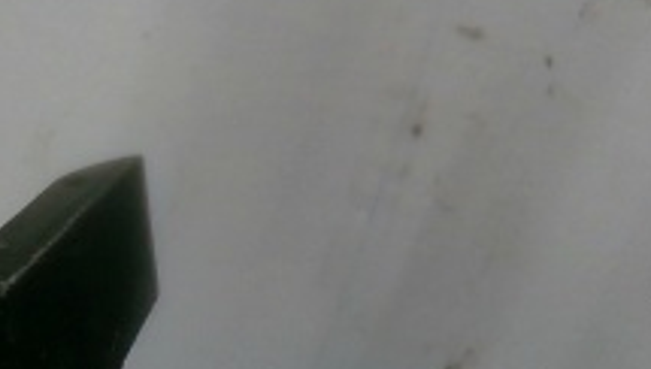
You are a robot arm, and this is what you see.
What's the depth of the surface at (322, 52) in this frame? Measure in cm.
approximately 19.7 cm
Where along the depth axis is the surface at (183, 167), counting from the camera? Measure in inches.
approximately 8.4 in
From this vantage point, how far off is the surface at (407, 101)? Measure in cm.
approximately 19.3 cm
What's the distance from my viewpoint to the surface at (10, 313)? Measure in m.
approximately 0.066 m
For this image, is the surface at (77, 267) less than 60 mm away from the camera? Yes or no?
no
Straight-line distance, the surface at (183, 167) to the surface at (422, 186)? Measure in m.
approximately 0.077 m
